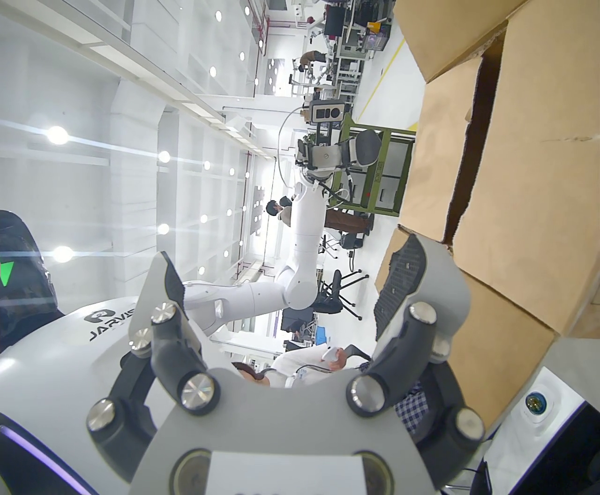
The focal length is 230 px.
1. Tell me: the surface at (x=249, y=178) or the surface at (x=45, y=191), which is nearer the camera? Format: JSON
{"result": "surface at (x=45, y=191)"}
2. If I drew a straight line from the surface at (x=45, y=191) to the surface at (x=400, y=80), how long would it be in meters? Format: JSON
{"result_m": 4.67}
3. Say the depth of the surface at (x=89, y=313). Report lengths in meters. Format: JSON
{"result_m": 0.29}
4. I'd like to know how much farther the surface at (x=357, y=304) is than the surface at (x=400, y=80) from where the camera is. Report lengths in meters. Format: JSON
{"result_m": 0.67}
